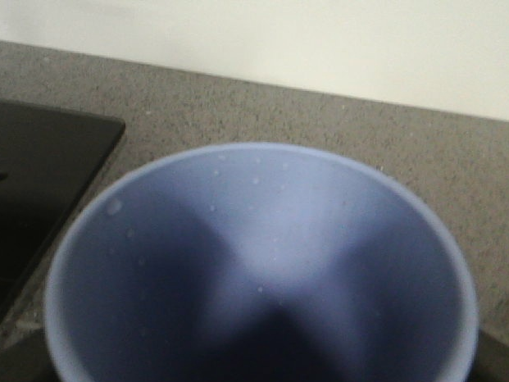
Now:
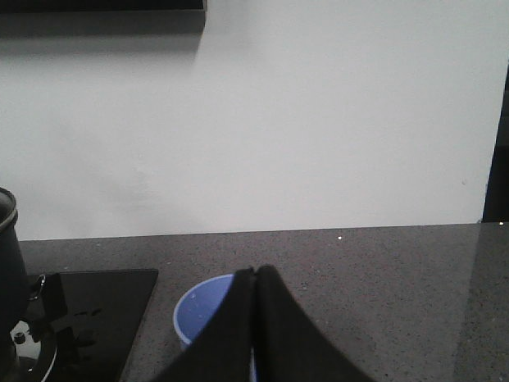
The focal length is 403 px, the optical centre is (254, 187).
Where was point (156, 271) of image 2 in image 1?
[123, 124]
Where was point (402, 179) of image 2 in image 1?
out of view
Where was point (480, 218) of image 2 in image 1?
out of view
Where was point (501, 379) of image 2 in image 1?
out of view
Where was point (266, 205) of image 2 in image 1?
[324, 47]
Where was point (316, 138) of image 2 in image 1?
out of view
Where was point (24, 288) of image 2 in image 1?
out of view
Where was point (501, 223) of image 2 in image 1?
out of view
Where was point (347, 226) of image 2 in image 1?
[441, 108]
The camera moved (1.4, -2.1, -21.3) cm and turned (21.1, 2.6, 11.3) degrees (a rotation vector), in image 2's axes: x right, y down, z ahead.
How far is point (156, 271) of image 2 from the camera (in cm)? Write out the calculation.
Same point in image 1: (123, 124)
Lens distortion: small
With the camera's turn undone = (123, 124) rotated by (-21.1, -2.6, -11.3) degrees = (104, 304)
Disparity in x = 104 − 156 = -52 px
Pixels from centre = 104 − 254 = -150 px
Depth = (focal length × move right − pixels from centre × move ahead) ÷ disparity = (403 × 1.4 − (-150) × (-21.3)) ÷ (-52) = (564.2 − 3195) ÷ (-52) = -2630.8 ÷ (-52) = 50.6 cm
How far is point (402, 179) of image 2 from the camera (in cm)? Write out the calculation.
Same point in image 1: out of view, so can't triangulate
Estimated depth ≈ 58.0 cm
